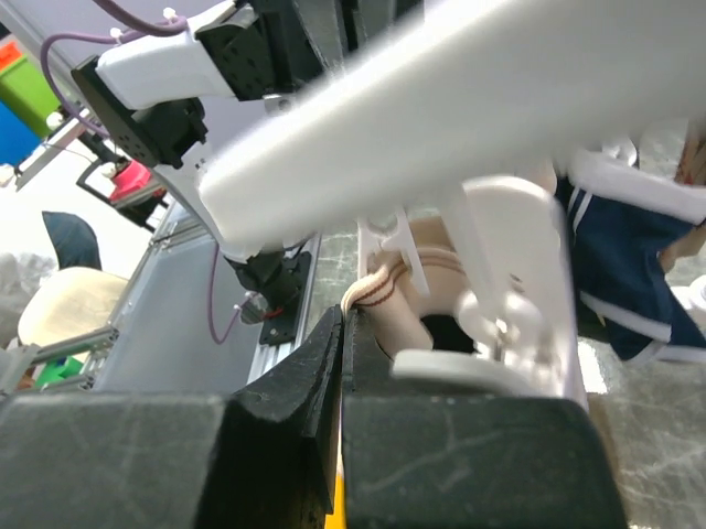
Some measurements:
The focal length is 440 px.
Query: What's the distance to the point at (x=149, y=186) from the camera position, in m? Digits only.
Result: 1.52
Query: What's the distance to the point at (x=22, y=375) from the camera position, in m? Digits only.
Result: 1.00
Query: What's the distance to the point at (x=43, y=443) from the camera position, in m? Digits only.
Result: 0.03
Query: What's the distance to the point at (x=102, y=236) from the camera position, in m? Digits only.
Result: 1.81
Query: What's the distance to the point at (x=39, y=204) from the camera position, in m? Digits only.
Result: 1.69
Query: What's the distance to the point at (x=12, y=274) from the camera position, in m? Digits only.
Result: 1.42
